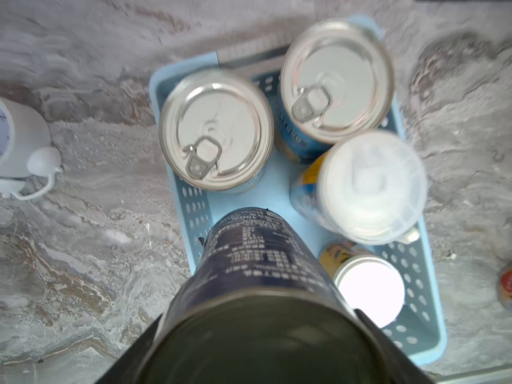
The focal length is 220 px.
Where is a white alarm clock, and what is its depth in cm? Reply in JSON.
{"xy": [7, 151], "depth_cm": 23.1}
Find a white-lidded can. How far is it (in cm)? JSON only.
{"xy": [216, 122], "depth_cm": 16.2}
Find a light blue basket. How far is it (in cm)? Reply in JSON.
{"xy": [416, 332], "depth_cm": 21.7}
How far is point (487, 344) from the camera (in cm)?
27.7
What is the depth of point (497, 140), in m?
0.27
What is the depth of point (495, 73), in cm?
27.1
